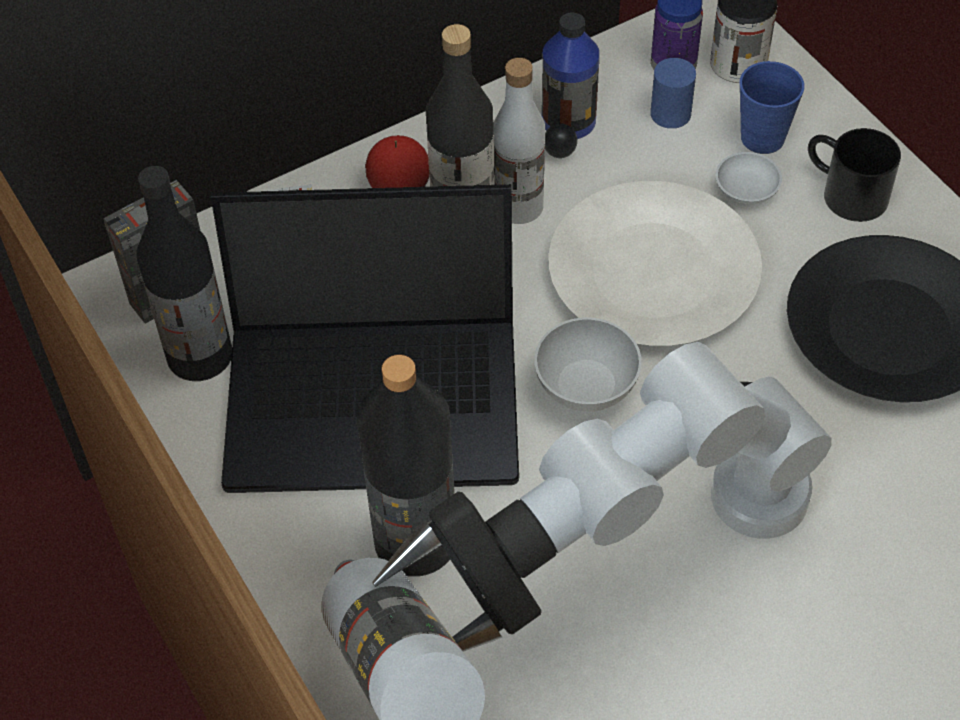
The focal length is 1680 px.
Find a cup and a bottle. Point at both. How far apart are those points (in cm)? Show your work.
Cup: at (768, 104), depth ≈ 209.0 cm
Bottle: at (570, 77), depth ≈ 201.5 cm
Difference across the image ≈ 25.2 cm
Depth difference = 209.0 - 201.5 = 7.5 cm
Distance = √(difference across the image² + depth difference²) = √(25.2² + 7.5²) = 26.3 cm
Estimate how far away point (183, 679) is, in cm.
253.8
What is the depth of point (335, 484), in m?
1.80
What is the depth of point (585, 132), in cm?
210.1
